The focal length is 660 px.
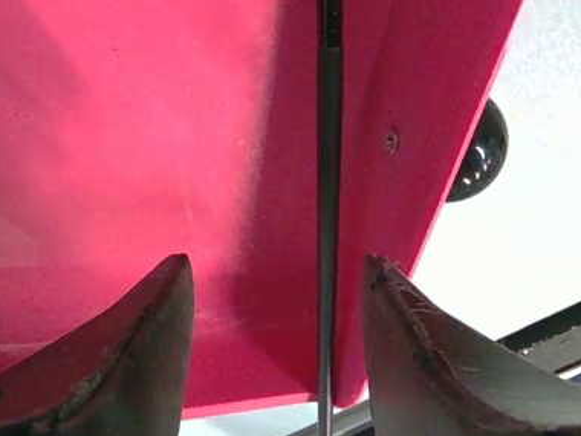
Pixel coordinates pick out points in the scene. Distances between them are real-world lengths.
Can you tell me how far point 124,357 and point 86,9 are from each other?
8.5 cm

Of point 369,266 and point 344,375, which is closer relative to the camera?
point 369,266

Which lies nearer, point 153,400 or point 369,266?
point 153,400

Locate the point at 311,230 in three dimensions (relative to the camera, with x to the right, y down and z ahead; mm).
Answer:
(6, 4, 202)

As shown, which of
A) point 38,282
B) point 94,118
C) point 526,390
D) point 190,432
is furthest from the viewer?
point 190,432

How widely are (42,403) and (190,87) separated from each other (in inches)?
4.15

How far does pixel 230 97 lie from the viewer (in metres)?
0.17

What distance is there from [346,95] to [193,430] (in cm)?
34.8

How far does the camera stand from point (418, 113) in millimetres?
150

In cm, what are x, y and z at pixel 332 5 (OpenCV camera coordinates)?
(0.9, -4.9, 14.8)

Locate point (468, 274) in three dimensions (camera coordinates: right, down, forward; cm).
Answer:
(10.7, 3.4, 39.9)

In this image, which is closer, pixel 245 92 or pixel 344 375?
pixel 245 92

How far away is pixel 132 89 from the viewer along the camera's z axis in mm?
155

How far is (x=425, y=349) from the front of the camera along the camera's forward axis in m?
0.09

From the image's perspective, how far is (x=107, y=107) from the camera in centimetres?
15.5

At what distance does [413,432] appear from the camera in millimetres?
86

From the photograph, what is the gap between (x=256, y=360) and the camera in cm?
20.3

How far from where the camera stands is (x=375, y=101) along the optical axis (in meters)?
0.17

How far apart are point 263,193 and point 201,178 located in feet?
0.07

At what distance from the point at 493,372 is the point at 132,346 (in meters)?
0.05

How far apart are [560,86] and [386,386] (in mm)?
261

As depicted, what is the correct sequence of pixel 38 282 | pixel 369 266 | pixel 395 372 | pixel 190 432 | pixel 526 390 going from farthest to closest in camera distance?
pixel 190 432 > pixel 38 282 > pixel 369 266 > pixel 395 372 > pixel 526 390

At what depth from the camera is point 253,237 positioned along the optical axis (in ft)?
0.65
